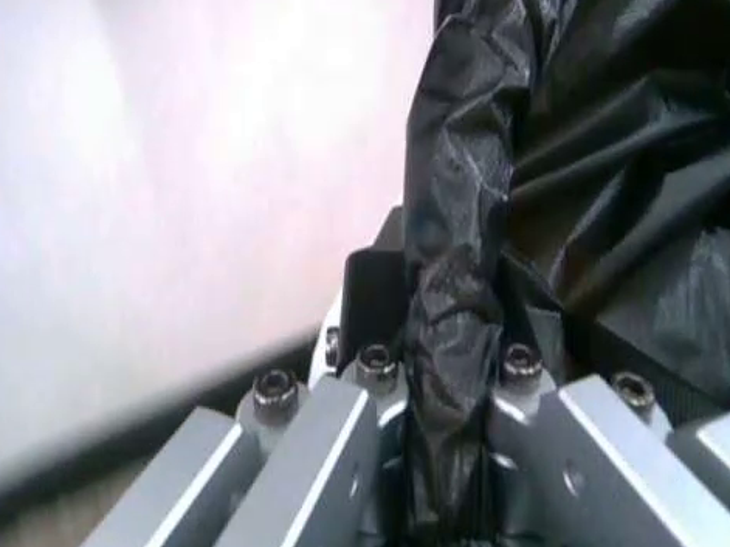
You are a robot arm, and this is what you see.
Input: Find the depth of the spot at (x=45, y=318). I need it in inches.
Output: around 15.8 inches
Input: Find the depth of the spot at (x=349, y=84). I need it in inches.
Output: around 17.0 inches
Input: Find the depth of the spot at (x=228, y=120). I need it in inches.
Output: around 15.7 inches
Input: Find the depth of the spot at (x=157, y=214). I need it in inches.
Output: around 16.0 inches
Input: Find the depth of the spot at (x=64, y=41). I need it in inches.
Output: around 12.8 inches
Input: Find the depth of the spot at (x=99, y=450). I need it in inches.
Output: around 18.6 inches
